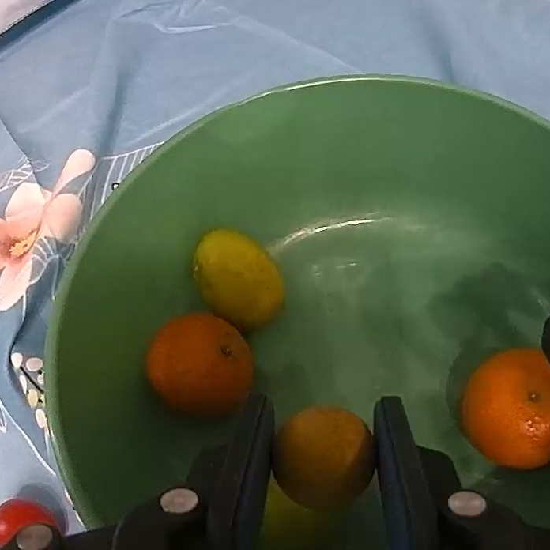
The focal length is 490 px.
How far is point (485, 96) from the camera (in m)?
0.175
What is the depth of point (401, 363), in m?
0.201
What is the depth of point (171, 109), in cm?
29.4
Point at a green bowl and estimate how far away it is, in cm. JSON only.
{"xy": [368, 121], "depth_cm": 19.5}
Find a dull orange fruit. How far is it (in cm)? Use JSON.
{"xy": [325, 457], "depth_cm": 10.4}
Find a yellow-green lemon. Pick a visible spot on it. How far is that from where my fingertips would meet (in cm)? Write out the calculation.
Where the fingertips would meet: pixel (329, 415), depth ≈ 13.1 cm
Yellow-green lemon: pixel (238, 279), depth ≈ 19.3 cm
Ahead = object depth − fingertip depth = 19.3 − 13.1 = 6.2 cm
Right of the fingertips ≈ -3.7 cm
Down from the fingertips ≈ -3.9 cm
Total distance = √(ahead² + right² + down²) = √(6.2² + (-3.7)² + (-3.9)²) = 8.2 cm
